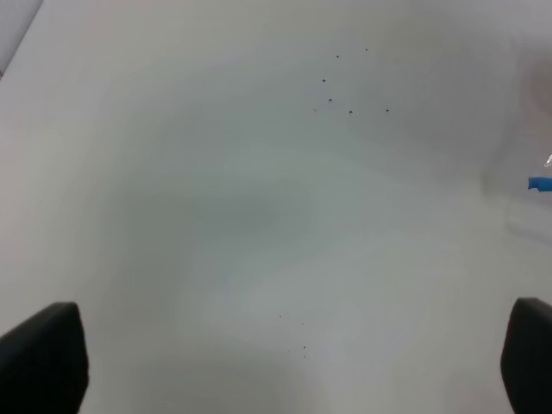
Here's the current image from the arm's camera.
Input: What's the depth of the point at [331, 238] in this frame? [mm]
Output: 433
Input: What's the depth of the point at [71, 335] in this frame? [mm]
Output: 116
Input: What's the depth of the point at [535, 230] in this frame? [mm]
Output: 430
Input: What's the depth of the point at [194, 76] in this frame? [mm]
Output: 517
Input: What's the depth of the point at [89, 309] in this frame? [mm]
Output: 408
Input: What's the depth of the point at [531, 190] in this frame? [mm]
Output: 450
